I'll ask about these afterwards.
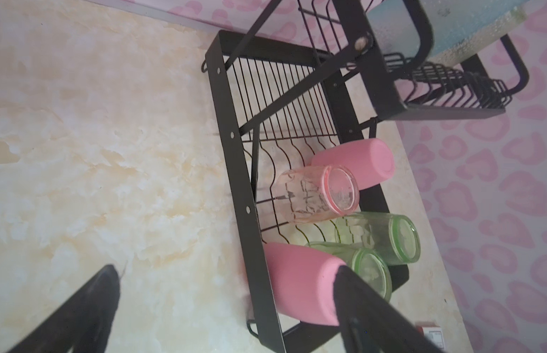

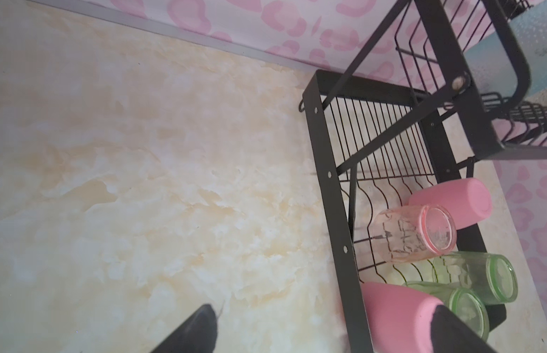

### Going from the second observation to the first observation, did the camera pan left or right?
right

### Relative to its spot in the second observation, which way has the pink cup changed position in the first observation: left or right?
left

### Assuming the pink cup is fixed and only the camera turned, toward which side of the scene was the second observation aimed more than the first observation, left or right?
left

